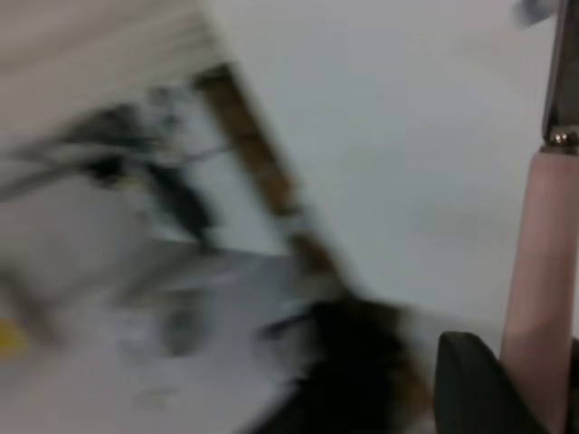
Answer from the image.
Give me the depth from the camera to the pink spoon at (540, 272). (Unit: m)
That's 0.11 metres.
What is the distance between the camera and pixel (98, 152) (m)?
1.69 metres from the camera.
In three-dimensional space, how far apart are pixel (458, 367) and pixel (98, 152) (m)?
Close to 1.71 metres.
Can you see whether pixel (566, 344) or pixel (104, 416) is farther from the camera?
The farther one is pixel (104, 416).
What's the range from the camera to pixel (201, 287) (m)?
It's about 2.25 metres away.
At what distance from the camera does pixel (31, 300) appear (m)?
About 2.15 metres.
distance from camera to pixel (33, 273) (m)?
I'd estimate 2.16 metres.
